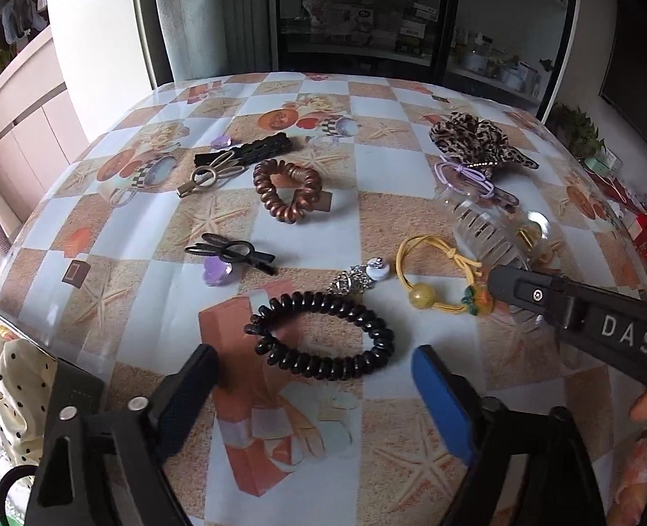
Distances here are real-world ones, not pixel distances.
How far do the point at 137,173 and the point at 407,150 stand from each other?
0.806ft

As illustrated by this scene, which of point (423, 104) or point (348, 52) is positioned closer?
point (423, 104)

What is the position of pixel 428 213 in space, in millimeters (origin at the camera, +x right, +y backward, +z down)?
(72, -176, -34)

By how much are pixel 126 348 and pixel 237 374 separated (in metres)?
0.066

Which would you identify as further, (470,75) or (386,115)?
(470,75)

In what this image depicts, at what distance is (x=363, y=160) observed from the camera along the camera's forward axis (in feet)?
0.682

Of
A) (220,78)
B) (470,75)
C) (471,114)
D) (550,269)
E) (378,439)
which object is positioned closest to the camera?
(378,439)

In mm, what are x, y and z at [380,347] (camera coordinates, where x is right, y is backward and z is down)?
(25, -114, 37)

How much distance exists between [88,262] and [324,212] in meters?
0.172

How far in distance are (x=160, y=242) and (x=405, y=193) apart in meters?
0.171

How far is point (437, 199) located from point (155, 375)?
20.7 cm

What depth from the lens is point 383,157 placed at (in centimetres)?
21.3

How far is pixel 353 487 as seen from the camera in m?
0.085

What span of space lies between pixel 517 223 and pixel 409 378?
15.7 cm

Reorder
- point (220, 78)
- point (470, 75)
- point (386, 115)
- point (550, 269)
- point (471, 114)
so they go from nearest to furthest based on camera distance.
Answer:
point (550, 269) → point (386, 115) → point (471, 114) → point (220, 78) → point (470, 75)

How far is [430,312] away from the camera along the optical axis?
132 mm

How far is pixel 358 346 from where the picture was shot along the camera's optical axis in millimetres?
122

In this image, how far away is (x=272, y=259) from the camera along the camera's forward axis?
0.462 ft

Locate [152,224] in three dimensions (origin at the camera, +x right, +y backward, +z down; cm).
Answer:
(-12.0, -16.4, -2.8)

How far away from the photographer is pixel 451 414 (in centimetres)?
7.1

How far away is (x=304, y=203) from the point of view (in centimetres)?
15.1

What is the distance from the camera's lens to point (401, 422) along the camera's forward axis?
0.332ft
